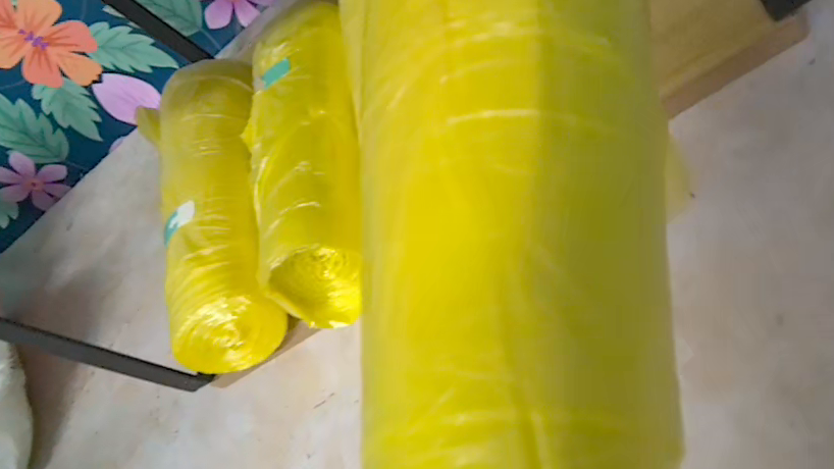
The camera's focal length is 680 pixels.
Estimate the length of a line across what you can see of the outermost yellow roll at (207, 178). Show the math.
True span ≈ 14.4 cm
Edge pixels: (191, 67), (235, 370)
Span in the image = √((235 - 191)² + (370 - 67)²) = 306 px
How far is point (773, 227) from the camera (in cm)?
20.4
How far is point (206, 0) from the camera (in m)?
0.468
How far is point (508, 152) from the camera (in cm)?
8.2
